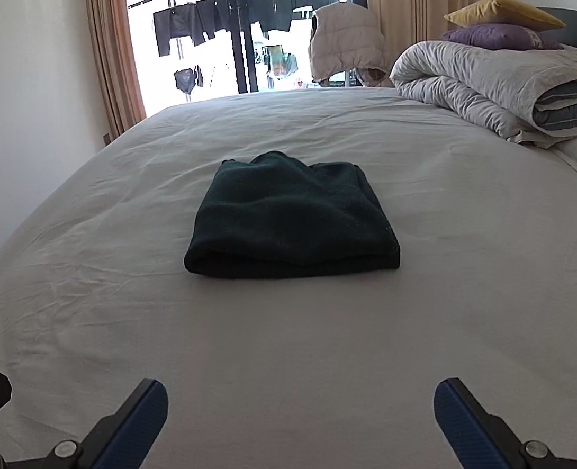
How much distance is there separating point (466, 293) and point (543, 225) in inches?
10.78

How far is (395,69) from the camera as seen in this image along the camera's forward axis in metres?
1.497

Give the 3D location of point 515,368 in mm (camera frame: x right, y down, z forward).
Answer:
(216, 117, 233)

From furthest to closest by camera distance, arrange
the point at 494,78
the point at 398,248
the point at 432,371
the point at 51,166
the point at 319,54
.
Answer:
the point at 319,54 > the point at 51,166 > the point at 494,78 > the point at 398,248 > the point at 432,371

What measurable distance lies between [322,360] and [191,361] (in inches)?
4.72

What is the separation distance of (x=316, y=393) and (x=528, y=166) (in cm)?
79.5

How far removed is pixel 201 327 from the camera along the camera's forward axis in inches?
12.13

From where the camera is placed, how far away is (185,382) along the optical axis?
0.254 metres

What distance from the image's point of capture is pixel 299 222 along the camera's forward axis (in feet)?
1.273

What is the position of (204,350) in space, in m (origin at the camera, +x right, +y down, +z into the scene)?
(-0.079, 0.106, 0.283)

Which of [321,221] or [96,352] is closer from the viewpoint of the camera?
[96,352]

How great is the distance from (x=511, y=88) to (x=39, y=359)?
1304 mm

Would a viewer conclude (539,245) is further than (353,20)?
No

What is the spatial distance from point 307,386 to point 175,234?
1.005 feet

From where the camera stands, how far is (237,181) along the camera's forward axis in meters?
0.474

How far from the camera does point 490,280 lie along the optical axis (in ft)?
1.101

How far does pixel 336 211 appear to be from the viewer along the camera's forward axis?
1.301 feet

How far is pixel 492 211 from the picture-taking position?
47.0 cm

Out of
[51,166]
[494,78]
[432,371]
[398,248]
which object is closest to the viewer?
[432,371]

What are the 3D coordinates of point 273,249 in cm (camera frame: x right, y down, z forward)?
(-1.6, 1.6, 35.8)

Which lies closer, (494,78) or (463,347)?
(463,347)

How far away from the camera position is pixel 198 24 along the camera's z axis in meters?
2.819

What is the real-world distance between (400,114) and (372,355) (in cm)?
100.8
